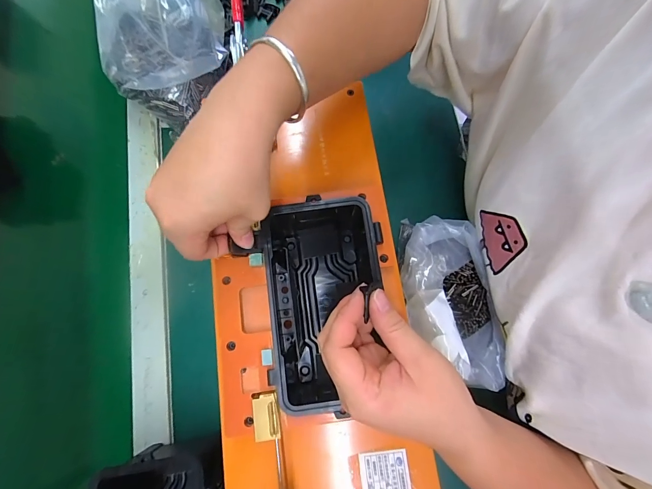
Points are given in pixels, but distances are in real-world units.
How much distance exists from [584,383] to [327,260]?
235 millimetres

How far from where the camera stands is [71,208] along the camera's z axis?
1.685 ft

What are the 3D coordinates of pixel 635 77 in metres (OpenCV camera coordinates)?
(0.184, -0.100, 0.188)

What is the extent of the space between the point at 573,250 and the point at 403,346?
142 mm

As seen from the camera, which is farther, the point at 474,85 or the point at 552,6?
the point at 474,85

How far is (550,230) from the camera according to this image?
0.237 m

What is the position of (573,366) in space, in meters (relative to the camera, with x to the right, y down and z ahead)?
(0.175, 0.086, 0.224)

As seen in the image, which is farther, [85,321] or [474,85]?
[85,321]

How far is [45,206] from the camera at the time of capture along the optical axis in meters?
0.484

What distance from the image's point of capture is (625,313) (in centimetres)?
20.3

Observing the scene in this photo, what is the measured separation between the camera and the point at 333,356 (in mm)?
200

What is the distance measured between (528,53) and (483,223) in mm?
137

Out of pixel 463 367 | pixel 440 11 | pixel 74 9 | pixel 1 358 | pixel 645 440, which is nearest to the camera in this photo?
pixel 645 440

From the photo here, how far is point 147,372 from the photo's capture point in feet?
1.192

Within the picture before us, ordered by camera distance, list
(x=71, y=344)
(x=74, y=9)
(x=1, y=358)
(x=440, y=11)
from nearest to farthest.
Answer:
(x=440, y=11)
(x=1, y=358)
(x=71, y=344)
(x=74, y=9)

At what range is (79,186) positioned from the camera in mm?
520

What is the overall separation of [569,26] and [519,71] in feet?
0.122

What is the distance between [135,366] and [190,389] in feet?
0.231

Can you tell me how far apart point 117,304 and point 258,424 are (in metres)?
0.736

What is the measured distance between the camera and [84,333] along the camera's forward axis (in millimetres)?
751

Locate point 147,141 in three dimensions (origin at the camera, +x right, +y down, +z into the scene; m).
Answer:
(-0.238, -0.138, 0.422)

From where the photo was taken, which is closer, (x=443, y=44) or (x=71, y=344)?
(x=443, y=44)

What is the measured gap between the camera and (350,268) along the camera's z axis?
35.0 centimetres
